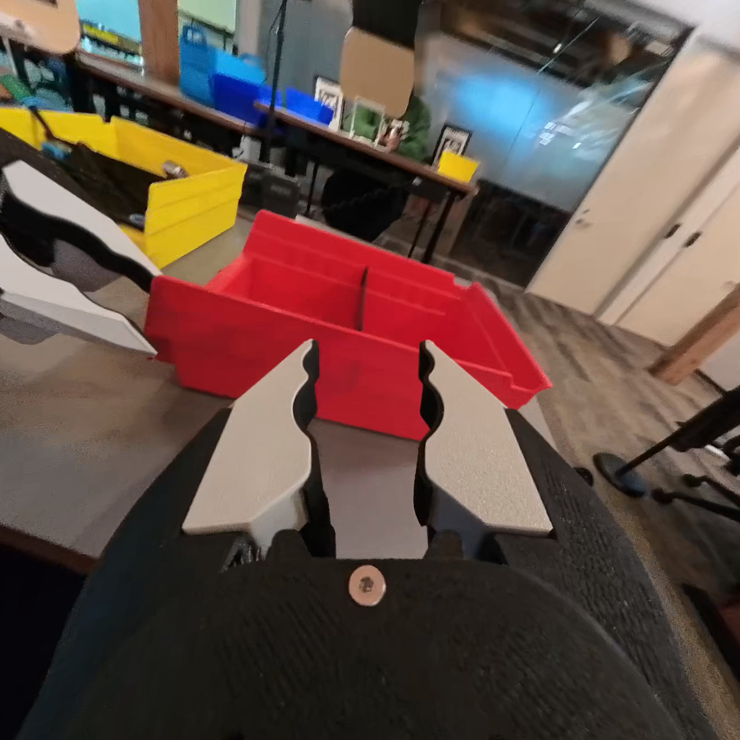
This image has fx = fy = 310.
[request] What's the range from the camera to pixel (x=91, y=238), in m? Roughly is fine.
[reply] 0.2 m
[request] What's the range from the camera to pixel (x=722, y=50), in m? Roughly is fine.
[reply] 2.6 m
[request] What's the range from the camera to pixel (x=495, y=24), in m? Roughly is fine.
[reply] 2.8 m
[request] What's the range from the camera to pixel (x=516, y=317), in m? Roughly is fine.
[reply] 3.0 m
